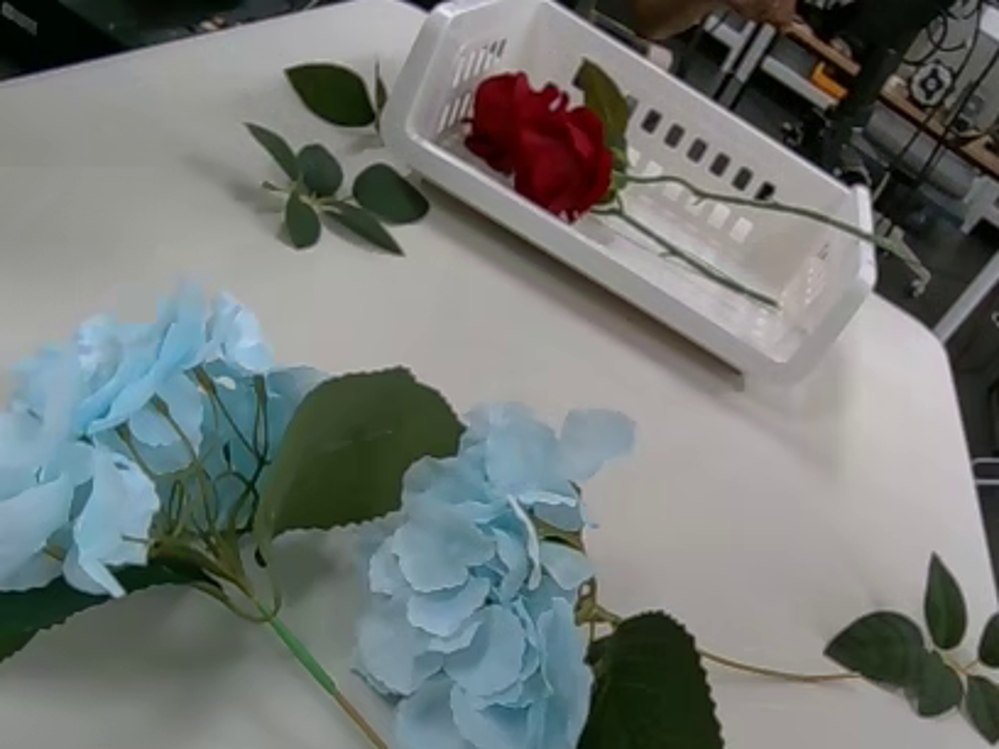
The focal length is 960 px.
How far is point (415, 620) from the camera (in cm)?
35.0
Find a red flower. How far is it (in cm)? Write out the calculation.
Position in the image: (542, 143)
Endpoints: (475, 99), (608, 188)
Size in pixels = √((608 - 475)² + (188 - 99)²) = 160 px
True size ≈ 12.6 cm
Depth = focal length × true size / size in pixels = 960 × 12.6 / 160 = 75.6 cm
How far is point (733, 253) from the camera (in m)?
0.92
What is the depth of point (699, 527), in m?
0.57
